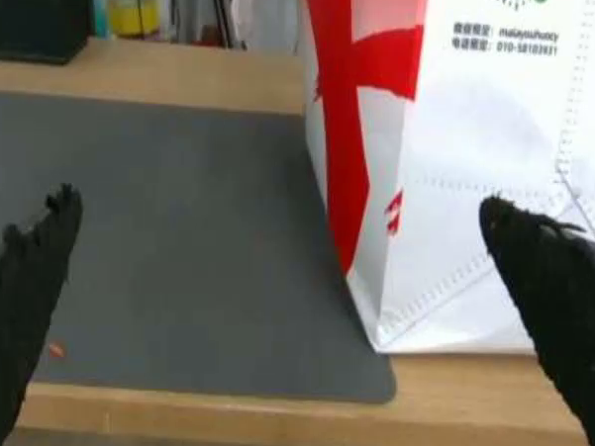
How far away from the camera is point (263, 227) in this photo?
454 millimetres

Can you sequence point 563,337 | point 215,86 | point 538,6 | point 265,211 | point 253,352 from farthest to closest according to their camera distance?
point 215,86 → point 265,211 → point 253,352 → point 538,6 → point 563,337

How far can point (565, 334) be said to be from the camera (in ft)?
0.35

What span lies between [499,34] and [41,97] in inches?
21.47

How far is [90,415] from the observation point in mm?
280

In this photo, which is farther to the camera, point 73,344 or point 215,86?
point 215,86

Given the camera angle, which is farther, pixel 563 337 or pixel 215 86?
pixel 215 86

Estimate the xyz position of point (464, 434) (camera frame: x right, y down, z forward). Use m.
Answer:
(0.105, 0.101, 0.319)

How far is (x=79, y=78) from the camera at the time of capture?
655mm

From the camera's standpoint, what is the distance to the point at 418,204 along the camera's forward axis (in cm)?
28.4

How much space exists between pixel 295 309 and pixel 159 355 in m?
0.11

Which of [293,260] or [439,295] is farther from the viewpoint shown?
[293,260]

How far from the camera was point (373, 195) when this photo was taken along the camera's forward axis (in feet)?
0.96

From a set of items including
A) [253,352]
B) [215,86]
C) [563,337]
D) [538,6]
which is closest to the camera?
[563,337]

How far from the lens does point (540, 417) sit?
0.33m

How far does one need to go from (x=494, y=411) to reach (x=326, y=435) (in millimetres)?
113

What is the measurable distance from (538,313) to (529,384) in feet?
0.87

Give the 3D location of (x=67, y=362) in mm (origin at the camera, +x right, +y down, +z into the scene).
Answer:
(-149, 68, 296)

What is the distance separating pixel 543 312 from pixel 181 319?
0.899 ft

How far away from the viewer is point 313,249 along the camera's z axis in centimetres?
43.9

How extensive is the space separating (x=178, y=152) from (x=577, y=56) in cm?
39.2

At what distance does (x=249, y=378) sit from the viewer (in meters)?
0.32

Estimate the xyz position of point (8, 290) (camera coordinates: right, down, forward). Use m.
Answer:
(-0.057, 0.010, 0.089)
